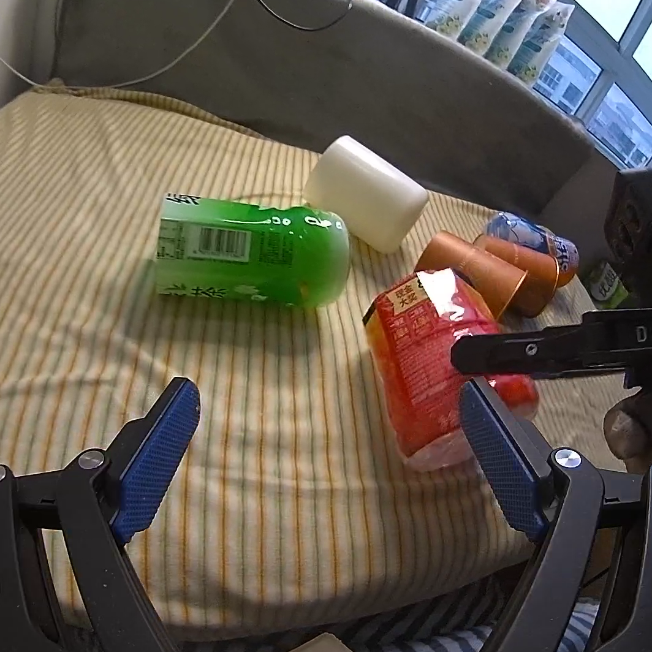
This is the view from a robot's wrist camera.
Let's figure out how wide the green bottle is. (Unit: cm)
5.7
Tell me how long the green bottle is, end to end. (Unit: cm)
11.1
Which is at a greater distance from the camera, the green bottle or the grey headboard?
grey headboard
